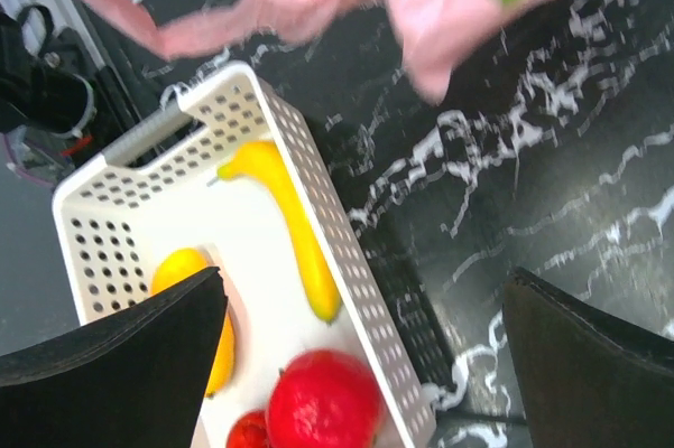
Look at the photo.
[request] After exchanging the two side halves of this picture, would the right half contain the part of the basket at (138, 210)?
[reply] Yes.
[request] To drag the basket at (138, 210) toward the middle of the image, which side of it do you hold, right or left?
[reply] Right.
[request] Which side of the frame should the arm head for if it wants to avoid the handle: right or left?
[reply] Right.
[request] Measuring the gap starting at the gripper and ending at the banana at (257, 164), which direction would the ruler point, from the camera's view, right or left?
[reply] Left.
